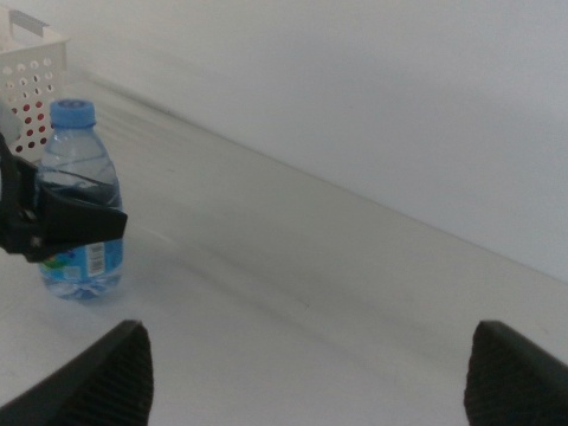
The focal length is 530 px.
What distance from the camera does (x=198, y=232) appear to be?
0.576 m

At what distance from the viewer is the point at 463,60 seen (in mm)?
537

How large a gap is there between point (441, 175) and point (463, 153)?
1.45 inches

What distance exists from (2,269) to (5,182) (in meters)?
0.161

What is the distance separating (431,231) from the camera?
0.640 metres

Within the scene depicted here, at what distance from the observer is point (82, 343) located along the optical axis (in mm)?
433

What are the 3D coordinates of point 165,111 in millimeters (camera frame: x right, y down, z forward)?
(-179, -152, 803)

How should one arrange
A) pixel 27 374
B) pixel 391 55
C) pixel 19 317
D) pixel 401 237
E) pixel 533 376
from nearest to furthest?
1. pixel 533 376
2. pixel 27 374
3. pixel 19 317
4. pixel 391 55
5. pixel 401 237

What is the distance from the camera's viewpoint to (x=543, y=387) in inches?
3.46

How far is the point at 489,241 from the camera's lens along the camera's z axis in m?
0.613

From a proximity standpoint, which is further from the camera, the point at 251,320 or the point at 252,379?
the point at 251,320

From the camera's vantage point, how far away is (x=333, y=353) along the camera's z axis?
462 mm

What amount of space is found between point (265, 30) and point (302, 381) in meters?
0.415

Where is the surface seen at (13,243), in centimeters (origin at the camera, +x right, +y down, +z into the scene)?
(-18.5, 2.1, 36.4)

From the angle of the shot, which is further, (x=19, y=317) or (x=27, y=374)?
(x=19, y=317)

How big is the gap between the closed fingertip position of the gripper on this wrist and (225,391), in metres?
0.317

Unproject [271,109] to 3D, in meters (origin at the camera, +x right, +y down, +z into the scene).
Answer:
(-0.016, -0.134, 0.693)

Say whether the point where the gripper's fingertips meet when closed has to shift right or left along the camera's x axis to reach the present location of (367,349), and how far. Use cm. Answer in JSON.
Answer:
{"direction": "right", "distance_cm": 6.7}

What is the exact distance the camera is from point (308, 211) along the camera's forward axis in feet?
2.106

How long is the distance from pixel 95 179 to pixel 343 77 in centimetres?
32.4

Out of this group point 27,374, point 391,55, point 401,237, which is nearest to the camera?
point 27,374

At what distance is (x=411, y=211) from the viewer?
0.650m

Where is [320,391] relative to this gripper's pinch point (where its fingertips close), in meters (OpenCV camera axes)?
(0.023, 0.109, 0.307)

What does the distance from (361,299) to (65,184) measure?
11.38 inches

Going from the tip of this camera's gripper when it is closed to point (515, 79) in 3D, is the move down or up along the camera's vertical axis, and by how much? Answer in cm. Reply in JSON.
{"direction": "up", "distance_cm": 16.0}

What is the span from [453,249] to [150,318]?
34.8 cm

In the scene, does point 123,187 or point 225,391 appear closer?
point 225,391
